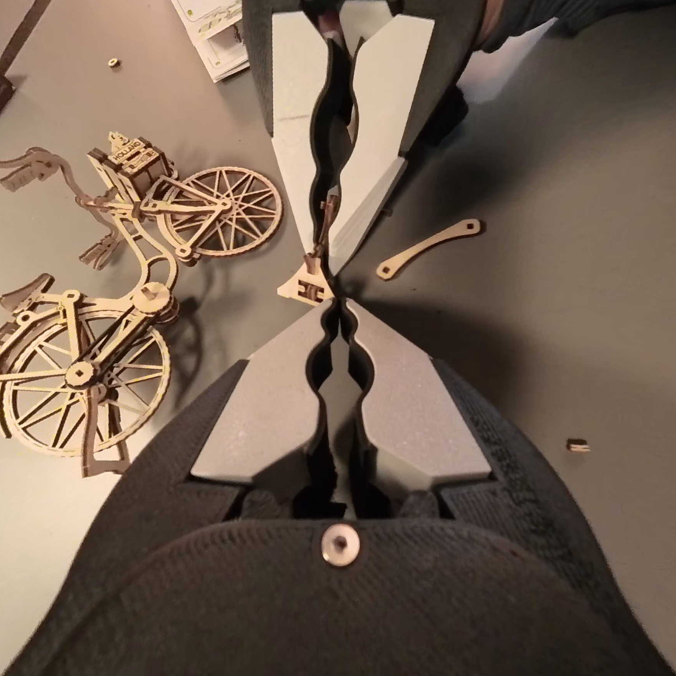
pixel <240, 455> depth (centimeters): 6.9
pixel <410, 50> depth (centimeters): 10.7
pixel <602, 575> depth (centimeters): 5.0
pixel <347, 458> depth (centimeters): 13.8
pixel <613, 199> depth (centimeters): 14.5
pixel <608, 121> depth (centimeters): 15.8
